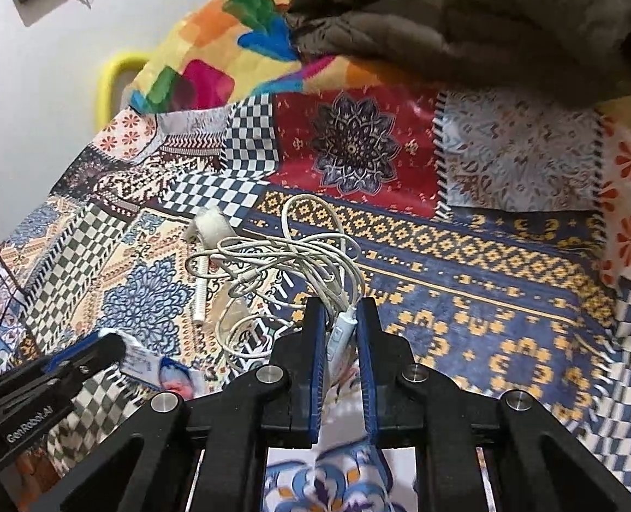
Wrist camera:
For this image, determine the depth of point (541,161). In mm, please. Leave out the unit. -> 235
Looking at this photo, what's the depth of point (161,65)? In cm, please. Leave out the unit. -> 58.0
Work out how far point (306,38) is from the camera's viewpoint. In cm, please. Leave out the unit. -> 44.6
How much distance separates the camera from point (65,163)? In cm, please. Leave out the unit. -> 97.4
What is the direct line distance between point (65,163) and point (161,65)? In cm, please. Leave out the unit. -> 73.0
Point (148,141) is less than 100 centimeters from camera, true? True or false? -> true
